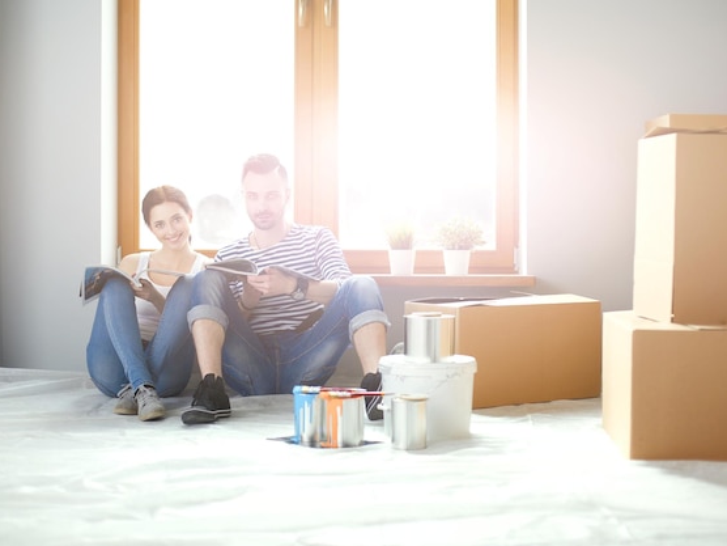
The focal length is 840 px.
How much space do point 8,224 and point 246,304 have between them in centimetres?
110

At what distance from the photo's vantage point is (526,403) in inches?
92.7

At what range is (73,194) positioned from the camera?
9.66 feet

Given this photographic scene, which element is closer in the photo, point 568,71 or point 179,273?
point 179,273

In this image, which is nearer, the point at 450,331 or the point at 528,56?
the point at 450,331

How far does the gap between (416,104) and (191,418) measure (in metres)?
1.50

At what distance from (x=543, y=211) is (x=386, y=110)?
0.67 m

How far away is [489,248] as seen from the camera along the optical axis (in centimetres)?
302

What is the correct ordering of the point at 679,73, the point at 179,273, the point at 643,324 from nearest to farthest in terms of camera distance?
the point at 643,324 → the point at 179,273 → the point at 679,73

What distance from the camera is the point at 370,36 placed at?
9.91 ft

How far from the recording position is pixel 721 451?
1674mm

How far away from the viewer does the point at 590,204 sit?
112 inches

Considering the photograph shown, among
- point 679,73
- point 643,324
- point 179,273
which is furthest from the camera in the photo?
point 679,73

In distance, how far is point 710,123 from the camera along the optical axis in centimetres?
257

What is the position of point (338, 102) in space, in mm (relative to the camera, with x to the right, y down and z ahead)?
(-90, -602, 2994)

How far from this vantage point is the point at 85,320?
2.97m

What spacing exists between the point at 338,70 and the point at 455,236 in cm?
74

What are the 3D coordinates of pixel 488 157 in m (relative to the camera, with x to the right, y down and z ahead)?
(0.45, -0.41, 3.03)

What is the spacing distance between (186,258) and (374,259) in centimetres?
72

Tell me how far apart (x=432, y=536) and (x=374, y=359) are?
1.02m

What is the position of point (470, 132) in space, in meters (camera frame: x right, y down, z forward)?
(0.38, -0.50, 3.02)

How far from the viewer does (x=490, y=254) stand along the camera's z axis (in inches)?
118
